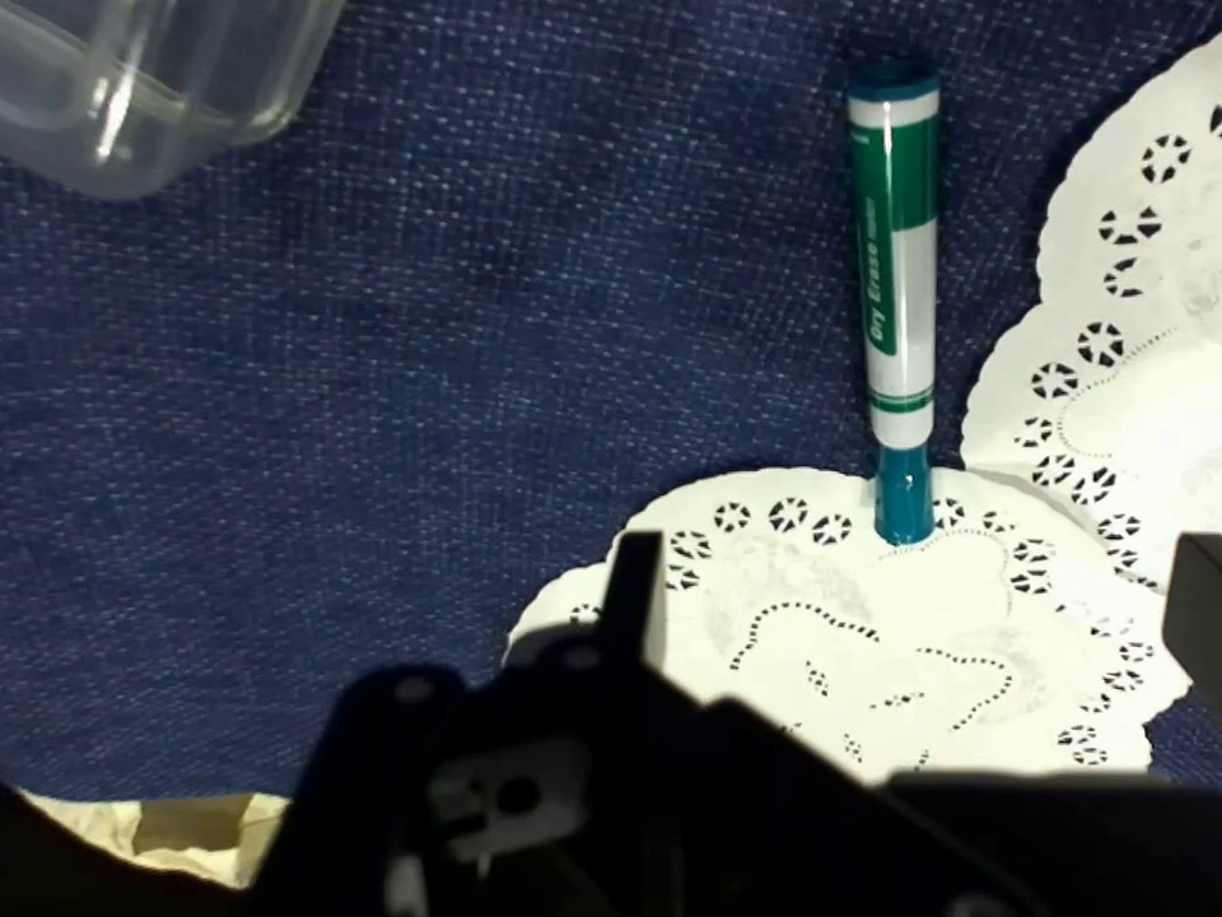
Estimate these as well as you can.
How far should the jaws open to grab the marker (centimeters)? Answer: 1.8 cm
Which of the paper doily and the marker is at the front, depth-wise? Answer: the marker
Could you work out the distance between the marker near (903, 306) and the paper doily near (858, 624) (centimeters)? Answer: 12.9 cm
